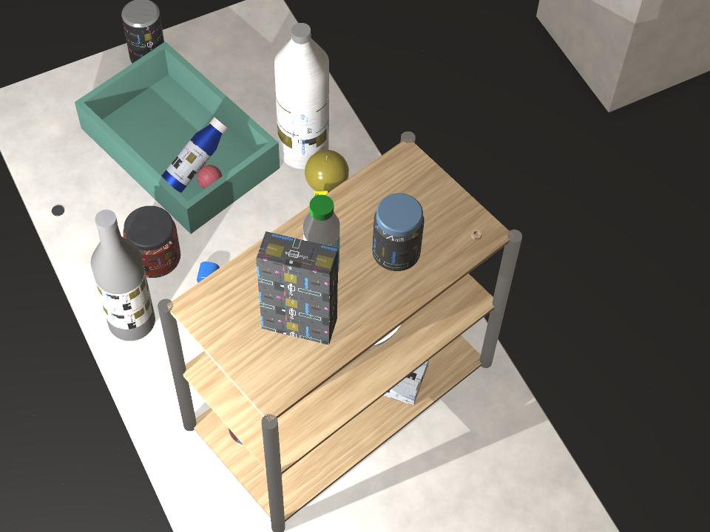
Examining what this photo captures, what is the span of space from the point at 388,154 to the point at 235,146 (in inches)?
20.86

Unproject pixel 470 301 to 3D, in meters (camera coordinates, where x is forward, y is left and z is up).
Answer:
(1.962, -0.169, -0.052)

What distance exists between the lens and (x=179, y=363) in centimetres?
186.0

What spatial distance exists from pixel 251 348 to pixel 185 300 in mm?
113

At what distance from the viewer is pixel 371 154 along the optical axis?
2.33m

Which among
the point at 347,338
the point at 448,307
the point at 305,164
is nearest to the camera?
the point at 347,338

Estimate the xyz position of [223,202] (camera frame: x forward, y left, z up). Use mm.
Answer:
(2247, 221, 108)

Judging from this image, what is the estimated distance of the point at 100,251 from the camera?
6.401 ft

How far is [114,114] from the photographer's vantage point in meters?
2.36

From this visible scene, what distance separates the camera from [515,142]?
10.195 feet

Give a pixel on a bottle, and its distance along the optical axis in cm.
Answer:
(302,97), 214.2 cm

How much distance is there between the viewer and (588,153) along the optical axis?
3095mm

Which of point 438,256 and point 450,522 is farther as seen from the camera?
point 450,522

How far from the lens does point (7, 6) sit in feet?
10.80

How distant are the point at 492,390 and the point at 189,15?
5.144 ft

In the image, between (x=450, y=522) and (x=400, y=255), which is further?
(x=450, y=522)

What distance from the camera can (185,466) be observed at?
2.02 meters

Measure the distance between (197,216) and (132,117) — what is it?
0.27 meters
